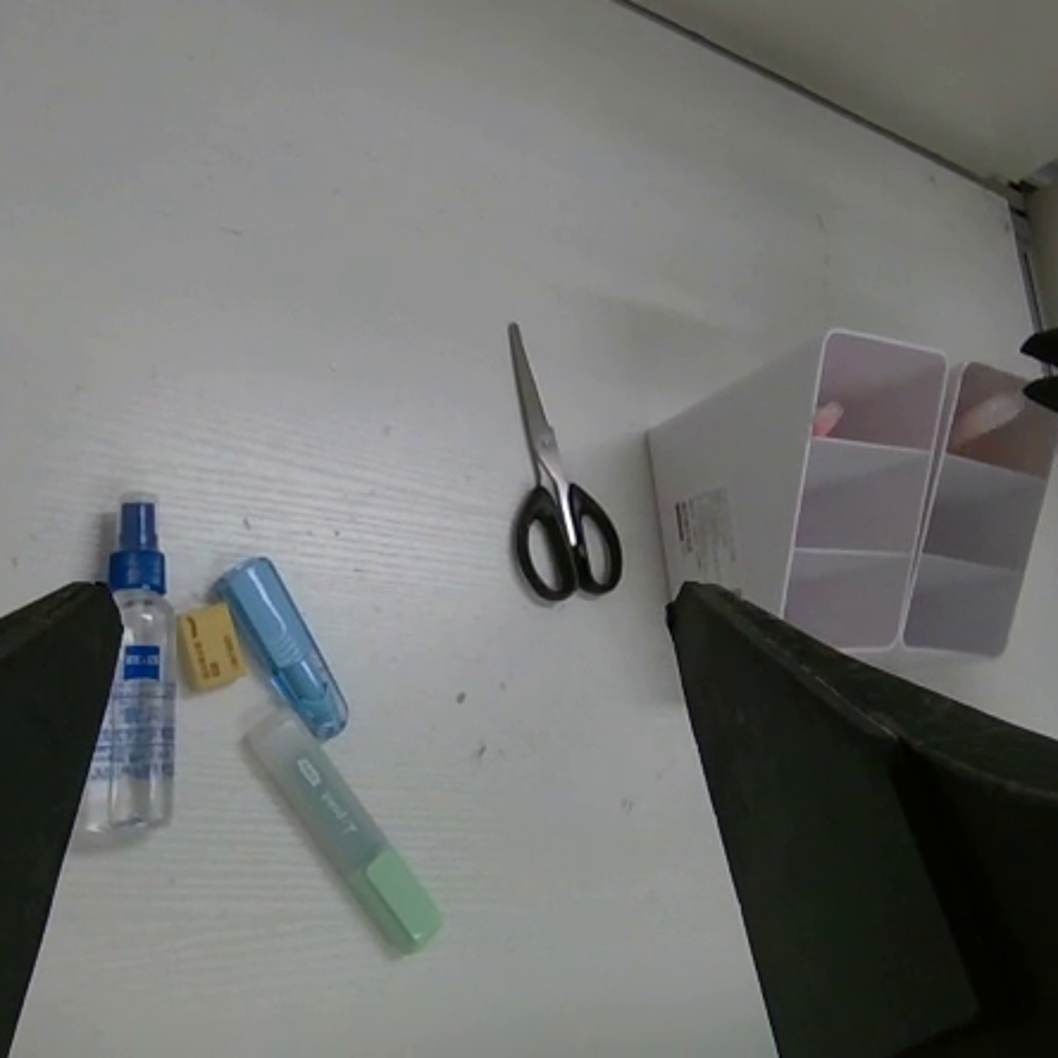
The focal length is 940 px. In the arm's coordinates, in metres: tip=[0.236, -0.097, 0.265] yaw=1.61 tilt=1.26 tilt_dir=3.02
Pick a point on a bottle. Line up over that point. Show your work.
Bottle: pixel (134, 747)
Where the gripper would land: (133, 727)
Offset right in the picture ≈ 0.002 m
Offset up in the picture ≈ -0.007 m
Picture right, in the arm's axes = (cos(yaw), sin(yaw)) = (cos(1.61), sin(1.61)) = (-0.039, 0.999)
Picture up, in the arm's axes = (-sin(yaw), cos(yaw)) = (-0.999, -0.039)
Move = offset right × picture right + offset up × picture up = 0.002 × (-0.039, 0.999) + (-0.007) × (-0.999, -0.039) = (0.007, 0.002) m
Goal = tip + move = (0.236, -0.097) + (0.007, 0.002) = (0.243, -0.095) m
Distance to move = √(0.007² + 0.002²) = 0.007 m
Lined up before moving (within 0.02 m)? 0.007 < 0.02, so yes
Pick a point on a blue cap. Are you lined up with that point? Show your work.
Blue cap: pixel (268, 618)
Where the gripper would land: (133, 727)
Offset right in the picture ≈ 0.054 m
Offset up in the picture ≈ 0.049 m
Picture right, in the arm's axes = (cos(yaw), sin(yaw)) = (cos(1.61), sin(1.61)) = (-0.039, 0.999)
Picture up, in the arm's axes = (-sin(yaw), cos(yaw)) = (-0.999, -0.039)
Move = offset right × picture right + offset up × picture up = 0.054 × (-0.039, 0.999) + 0.049 × (-0.999, -0.039) = (-0.051, 0.052) m
Goal = tip + move = (0.236, -0.097) + (-0.051, 0.052) = (0.185, -0.045) m
Distance to move = √((-0.051)² + 0.052²) = 0.073 m
Lined up (within 0.02 m)? 0.073 ≥ 0.02, so no
